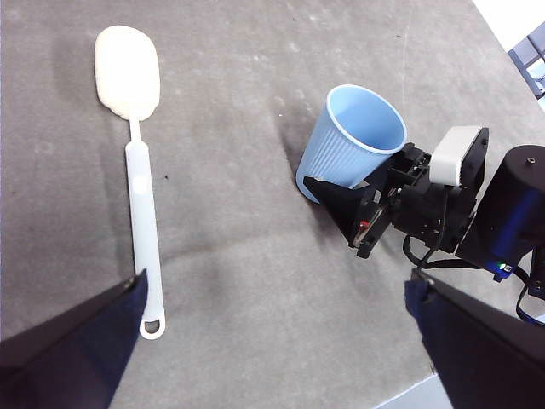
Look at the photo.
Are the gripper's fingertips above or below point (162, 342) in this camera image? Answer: In the camera image, the gripper's fingertips are above point (162, 342).
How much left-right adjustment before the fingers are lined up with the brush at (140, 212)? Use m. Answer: In the left-right direction, the brush is displaced from the claw by 0.112 meters left.
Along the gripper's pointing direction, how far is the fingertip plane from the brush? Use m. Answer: The fingertips would draw level with the brush after a forward move of 0.178 meters.
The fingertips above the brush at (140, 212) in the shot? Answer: No.
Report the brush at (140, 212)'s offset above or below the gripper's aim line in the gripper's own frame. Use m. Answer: The gripper's vertical error to the brush at (140, 212), expressed in its own frame, is 0.044 meters down.
